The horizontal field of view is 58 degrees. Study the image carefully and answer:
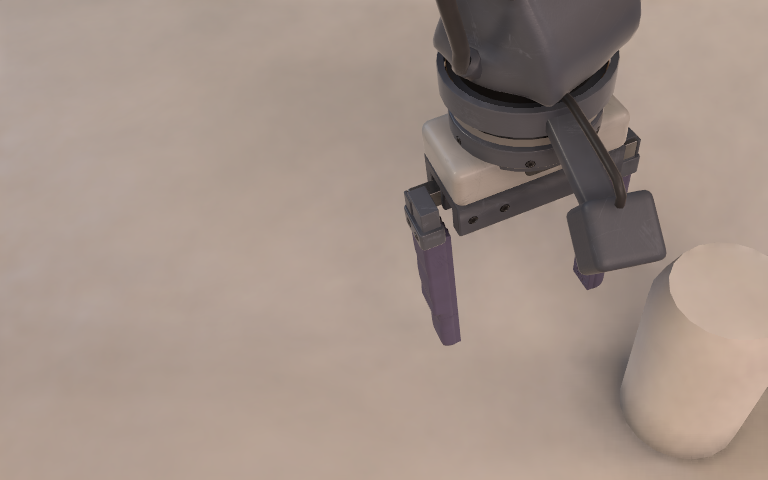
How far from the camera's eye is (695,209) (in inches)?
20.48

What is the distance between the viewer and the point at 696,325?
12.64 inches

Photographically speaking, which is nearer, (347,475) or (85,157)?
(347,475)

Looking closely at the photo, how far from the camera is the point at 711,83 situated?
0.600m

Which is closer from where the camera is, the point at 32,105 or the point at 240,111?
the point at 240,111

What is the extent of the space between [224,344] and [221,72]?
0.323 metres

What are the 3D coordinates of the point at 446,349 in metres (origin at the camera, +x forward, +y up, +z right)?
(0.477, -0.076, 0.043)

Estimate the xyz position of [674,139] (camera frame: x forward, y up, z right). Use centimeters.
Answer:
(56.6, 8.2, 23.8)

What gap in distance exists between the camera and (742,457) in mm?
407

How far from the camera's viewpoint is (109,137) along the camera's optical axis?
668 millimetres

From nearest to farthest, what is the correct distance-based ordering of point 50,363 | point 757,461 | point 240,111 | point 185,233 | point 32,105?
point 757,461 → point 50,363 → point 185,233 → point 240,111 → point 32,105

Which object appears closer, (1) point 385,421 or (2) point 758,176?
(1) point 385,421

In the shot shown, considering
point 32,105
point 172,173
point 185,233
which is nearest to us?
point 185,233

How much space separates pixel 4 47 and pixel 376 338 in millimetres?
601

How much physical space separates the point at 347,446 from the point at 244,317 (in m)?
0.132

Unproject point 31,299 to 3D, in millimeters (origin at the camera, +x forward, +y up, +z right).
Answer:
(556, -48, -284)

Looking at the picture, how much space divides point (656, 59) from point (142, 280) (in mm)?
488

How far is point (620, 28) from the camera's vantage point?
0.242 m

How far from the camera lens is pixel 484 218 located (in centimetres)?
30.4

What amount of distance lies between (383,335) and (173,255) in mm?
194

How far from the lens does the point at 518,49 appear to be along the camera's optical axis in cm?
22.9

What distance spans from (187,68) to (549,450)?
1.720 ft

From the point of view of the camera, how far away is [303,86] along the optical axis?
674mm
